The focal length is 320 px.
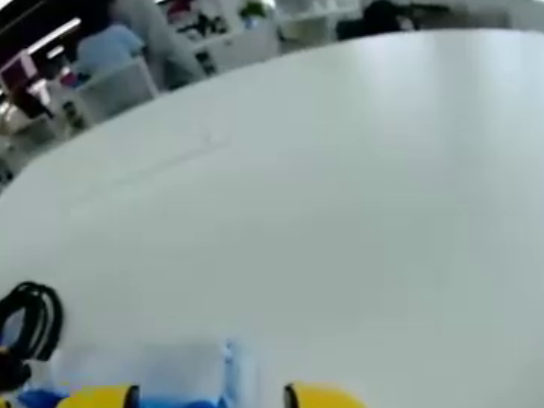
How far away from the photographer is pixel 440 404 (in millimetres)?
121

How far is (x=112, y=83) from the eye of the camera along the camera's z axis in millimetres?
1570

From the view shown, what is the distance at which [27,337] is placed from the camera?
0.189 metres

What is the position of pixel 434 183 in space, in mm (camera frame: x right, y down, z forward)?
(147, -22, 262)

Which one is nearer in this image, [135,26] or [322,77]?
[322,77]

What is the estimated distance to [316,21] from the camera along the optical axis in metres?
2.690

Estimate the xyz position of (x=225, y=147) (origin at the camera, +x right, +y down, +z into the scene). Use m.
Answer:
(-0.061, -0.078, 0.432)

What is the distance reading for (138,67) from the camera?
1.572 metres

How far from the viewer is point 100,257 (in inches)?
11.50

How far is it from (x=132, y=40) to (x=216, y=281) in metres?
2.462

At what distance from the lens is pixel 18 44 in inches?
145.86

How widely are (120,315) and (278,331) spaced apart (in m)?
0.130

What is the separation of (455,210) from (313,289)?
135mm

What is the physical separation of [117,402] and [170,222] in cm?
25.2

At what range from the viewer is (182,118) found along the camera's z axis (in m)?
0.631

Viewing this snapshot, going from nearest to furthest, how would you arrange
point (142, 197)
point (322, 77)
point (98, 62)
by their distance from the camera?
point (142, 197), point (322, 77), point (98, 62)

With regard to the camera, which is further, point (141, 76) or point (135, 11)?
point (135, 11)

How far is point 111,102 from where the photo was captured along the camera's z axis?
164.0cm

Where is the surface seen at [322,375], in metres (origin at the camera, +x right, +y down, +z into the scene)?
(0.031, 0.089, 0.153)

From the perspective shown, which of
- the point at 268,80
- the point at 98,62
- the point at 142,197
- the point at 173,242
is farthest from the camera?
the point at 98,62

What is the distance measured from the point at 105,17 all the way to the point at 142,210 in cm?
249.0

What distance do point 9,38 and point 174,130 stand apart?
5.769m

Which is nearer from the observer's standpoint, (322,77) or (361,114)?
(361,114)
